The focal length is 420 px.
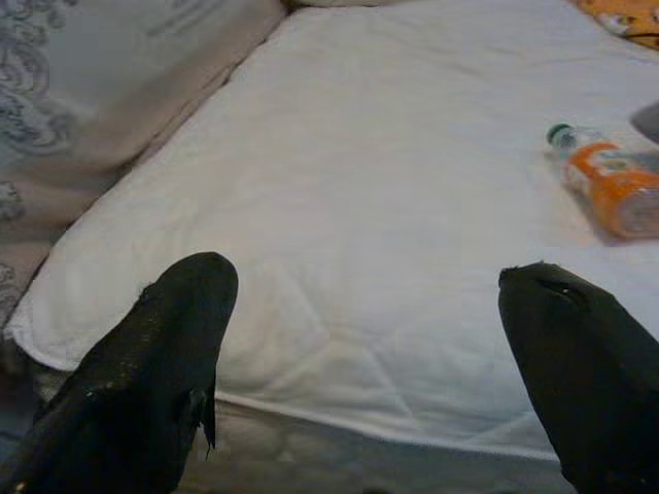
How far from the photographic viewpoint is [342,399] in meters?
0.353

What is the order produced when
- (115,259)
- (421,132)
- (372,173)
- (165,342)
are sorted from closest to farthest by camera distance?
1. (165,342)
2. (115,259)
3. (372,173)
4. (421,132)

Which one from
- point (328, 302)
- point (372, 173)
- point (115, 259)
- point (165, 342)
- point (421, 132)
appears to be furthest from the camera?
point (421, 132)

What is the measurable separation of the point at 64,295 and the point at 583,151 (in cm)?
53.4

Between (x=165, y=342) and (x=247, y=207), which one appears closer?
(x=165, y=342)

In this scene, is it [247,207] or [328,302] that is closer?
[328,302]

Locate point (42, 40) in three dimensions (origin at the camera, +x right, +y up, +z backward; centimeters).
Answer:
(-35.1, 24.8, -51.0)

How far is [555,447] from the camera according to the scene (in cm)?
7.6

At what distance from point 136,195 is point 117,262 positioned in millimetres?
129

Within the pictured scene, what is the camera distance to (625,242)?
37.1 cm

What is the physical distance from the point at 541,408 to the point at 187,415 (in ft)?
0.216

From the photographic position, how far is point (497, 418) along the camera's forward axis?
13.00 inches

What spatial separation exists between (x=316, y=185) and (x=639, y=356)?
17.61 inches

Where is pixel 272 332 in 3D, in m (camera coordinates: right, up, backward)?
(-0.052, -0.077, -0.369)

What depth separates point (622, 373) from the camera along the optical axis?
0.062 metres

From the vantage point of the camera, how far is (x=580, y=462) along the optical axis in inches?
2.74

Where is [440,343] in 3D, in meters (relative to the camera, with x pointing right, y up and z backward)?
(0.088, -0.080, -0.340)

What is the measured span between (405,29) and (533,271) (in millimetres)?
975

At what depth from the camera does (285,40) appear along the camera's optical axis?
95.9 cm

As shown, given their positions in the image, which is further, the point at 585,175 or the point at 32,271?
the point at 32,271

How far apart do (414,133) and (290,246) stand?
0.259 m

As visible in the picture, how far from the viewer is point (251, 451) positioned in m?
0.433

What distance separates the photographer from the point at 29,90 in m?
0.489
